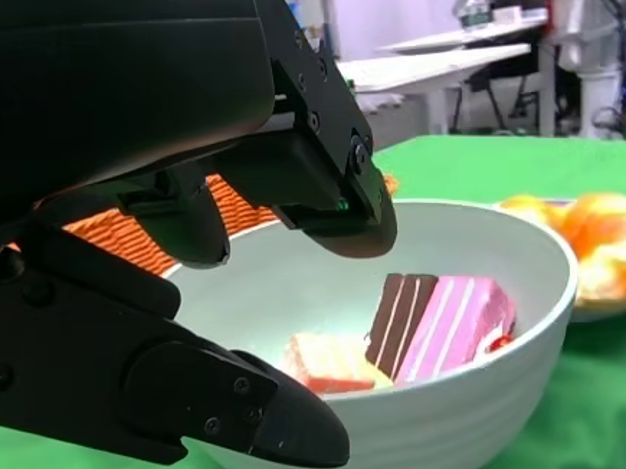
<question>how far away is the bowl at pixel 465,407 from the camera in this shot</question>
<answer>18.5 cm.</answer>
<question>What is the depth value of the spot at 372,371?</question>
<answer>27.9 cm.</answer>
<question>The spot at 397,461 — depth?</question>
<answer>19.3 cm.</answer>
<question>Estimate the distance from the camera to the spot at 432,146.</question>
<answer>83.7 cm.</answer>
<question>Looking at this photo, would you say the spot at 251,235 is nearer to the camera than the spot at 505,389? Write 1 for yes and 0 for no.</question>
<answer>0</answer>
